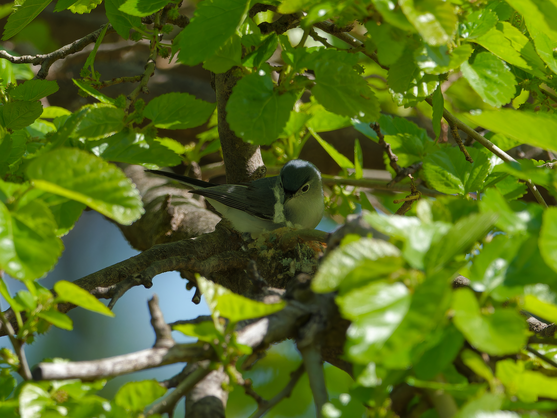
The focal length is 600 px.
**Question:** To grasp the thin twig at (489, 146), what opening width is needed? I need it in meters.
**Answer:** 0.005 m

**Question:** How long is the green leaf at (87, 182)? I need it in meters.
**Answer:** 0.052 m

